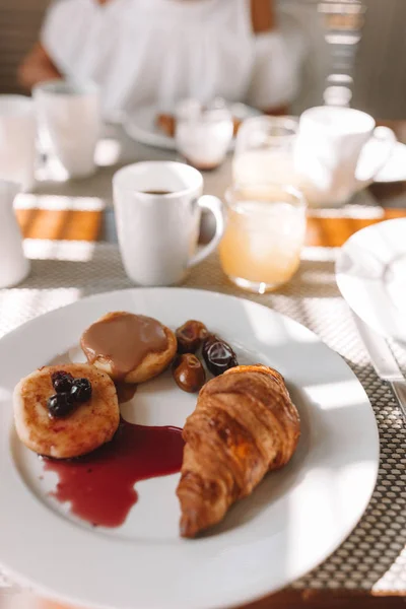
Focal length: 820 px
Which is nearer to us in this shot, the glass of juice @ column 263, row 235 or the prune @ column 218, row 355? The prune
Set the gripper width for the glass of juice @ column 263, row 235: how wide is it? No need to be exact. 7 centimeters
As seen in the photo, which lies farther from the camera: the white ceramic mug @ column 161, row 220 or the croissant? The white ceramic mug
Can you estimate how wide the white ceramic mug @ column 161, row 220 actually is? No need to be exact. 9 centimeters
Does the prune @ column 218, row 355 surpass 1 centimeter in width? Yes
